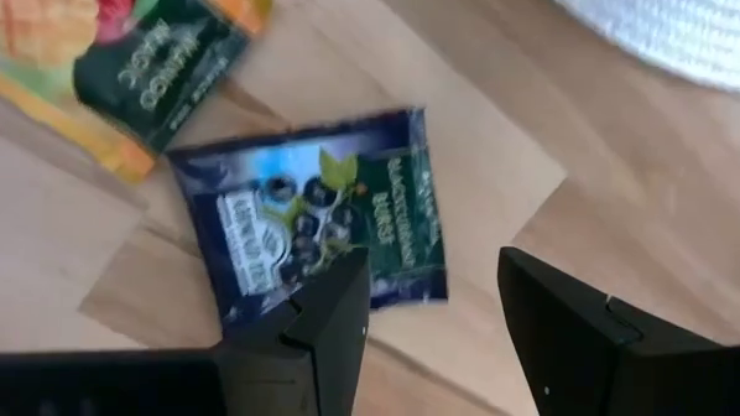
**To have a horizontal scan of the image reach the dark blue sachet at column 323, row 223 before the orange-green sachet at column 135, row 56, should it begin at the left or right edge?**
right

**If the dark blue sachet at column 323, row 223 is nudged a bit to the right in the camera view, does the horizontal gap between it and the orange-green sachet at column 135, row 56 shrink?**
no

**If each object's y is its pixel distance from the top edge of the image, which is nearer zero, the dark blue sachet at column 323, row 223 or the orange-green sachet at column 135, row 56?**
the orange-green sachet

